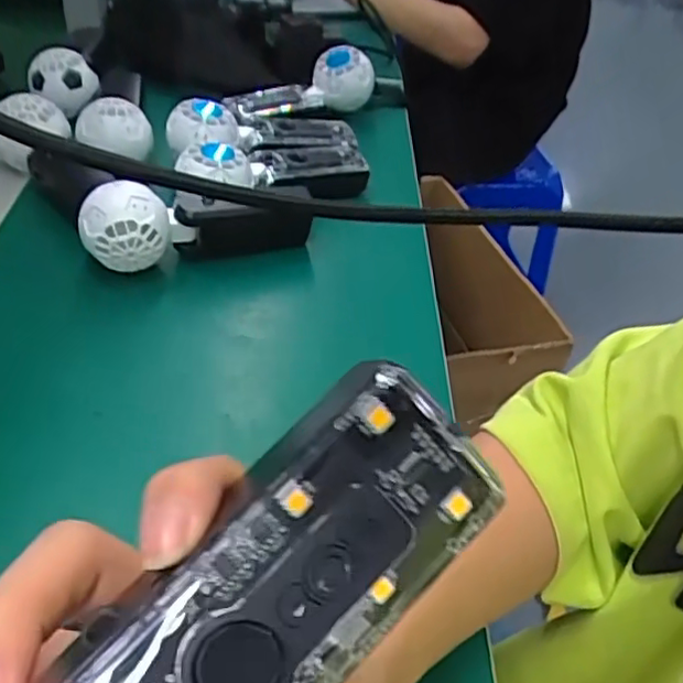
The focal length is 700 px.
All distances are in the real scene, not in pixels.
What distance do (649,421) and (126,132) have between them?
0.487m

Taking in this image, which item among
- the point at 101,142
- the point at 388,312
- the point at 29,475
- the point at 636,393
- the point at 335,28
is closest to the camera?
the point at 636,393

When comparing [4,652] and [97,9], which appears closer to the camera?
[4,652]

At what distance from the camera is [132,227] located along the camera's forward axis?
1.604 ft

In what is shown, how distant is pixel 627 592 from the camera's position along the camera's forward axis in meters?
0.344

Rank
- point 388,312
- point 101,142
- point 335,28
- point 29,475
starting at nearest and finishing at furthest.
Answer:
1. point 29,475
2. point 101,142
3. point 388,312
4. point 335,28

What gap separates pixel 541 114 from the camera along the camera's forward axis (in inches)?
48.65

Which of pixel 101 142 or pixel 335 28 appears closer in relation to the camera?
pixel 101 142

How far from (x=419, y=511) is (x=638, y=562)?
234mm

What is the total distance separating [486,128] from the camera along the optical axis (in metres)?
1.238

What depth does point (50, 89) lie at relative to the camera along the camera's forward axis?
0.674 meters

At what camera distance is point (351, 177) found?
2.099 ft

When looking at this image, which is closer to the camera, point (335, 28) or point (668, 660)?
point (668, 660)

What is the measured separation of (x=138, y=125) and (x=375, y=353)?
12.01 inches

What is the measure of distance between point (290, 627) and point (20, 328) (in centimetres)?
40.5

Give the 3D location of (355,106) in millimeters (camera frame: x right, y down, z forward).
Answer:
(15, -260, 771)

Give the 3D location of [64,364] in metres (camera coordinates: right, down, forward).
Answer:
(-0.193, 0.016, 0.487)

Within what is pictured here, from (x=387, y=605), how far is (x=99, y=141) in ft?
1.806

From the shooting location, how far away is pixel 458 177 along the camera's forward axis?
1363 millimetres

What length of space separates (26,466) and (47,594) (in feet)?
1.278

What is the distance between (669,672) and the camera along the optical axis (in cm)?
35.7

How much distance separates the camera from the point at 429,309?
0.721m

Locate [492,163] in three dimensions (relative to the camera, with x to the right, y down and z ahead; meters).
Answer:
(0.296, -0.348, 1.362)
